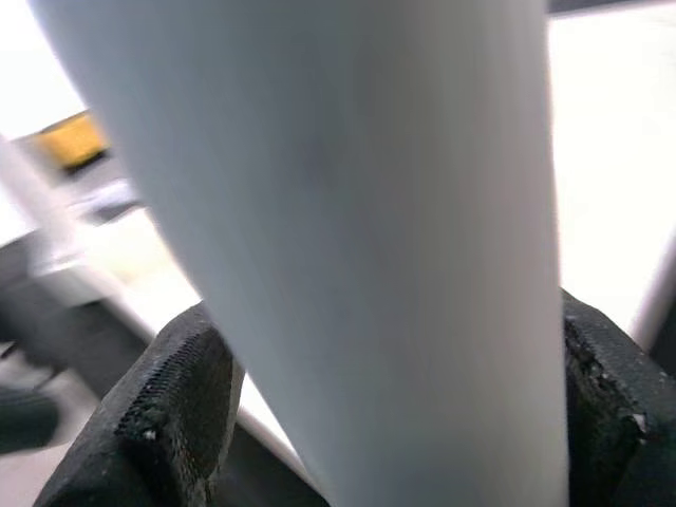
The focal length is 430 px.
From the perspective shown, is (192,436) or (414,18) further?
(192,436)

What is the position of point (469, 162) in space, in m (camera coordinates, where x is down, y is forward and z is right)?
(-0.011, 0.053, 0.016)

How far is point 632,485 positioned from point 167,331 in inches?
2.87

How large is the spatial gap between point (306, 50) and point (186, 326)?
5.1 cm

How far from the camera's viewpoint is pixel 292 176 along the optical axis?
50 mm

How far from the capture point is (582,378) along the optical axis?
0.216 feet

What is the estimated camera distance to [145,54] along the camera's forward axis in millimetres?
50

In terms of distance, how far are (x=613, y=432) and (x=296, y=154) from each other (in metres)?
0.058

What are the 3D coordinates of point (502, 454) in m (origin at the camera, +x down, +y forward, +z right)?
(0.029, 0.061, 0.023)

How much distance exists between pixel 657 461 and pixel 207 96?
0.072 meters

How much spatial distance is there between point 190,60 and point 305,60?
0.53 inches

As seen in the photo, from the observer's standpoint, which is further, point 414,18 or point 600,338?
point 600,338

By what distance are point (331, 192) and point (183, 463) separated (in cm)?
4.6

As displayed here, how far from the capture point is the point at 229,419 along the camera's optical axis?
3.06 inches

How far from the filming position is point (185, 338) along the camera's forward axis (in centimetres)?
7.2

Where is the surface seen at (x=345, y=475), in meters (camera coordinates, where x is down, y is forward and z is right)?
(0.034, 0.064, 0.001)

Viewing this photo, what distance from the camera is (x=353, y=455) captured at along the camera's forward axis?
0.062 m

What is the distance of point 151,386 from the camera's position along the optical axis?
0.211 ft

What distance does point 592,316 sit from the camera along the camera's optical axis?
0.072m

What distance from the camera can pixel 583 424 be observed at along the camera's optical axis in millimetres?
65
